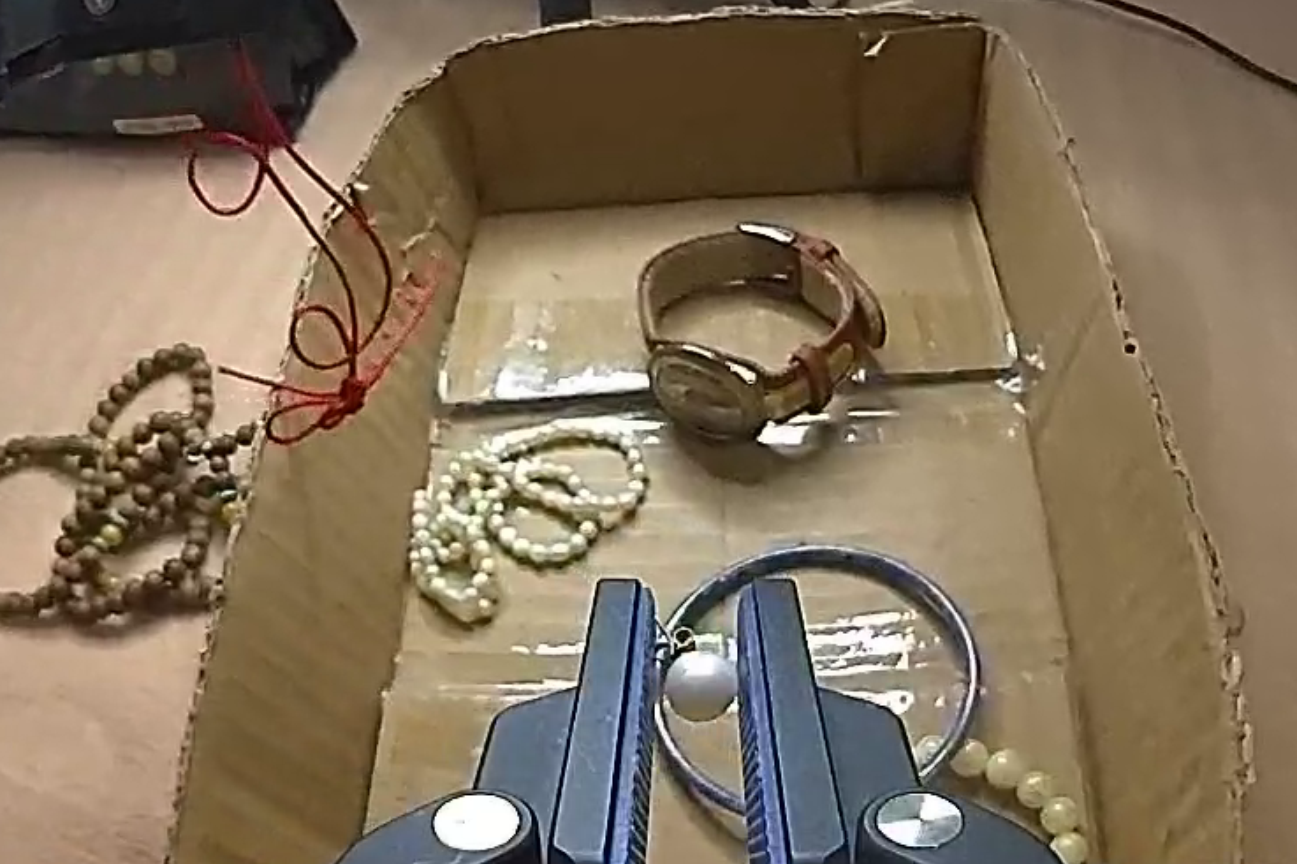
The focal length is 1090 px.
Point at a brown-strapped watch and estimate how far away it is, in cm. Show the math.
Location: (711, 389)
Edges: (649, 368), (861, 278)
Apparent size = √((861 − 649)² + (368 − 278)²) = 230 px
Physical size ≈ 5.8 cm
Distance from the camera = focal length × physical size ÷ apparent size = 1090 × 5.8 ÷ 230 = 27.5 cm
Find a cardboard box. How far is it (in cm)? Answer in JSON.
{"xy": [1003, 453], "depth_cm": 26.1}
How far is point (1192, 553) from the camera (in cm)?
17.4
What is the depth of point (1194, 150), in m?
0.335
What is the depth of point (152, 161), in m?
0.401
